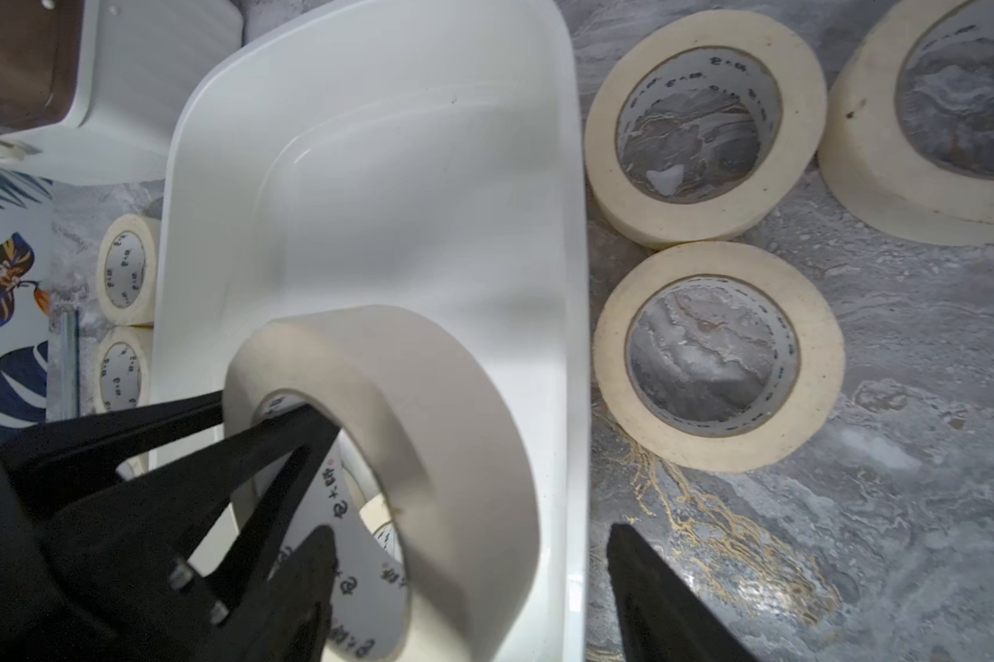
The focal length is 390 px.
What are the coordinates, in cm, of the roll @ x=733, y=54 in a camera-centered frame with axes x right, y up, z forward? 14.0, 13.8, 21.3
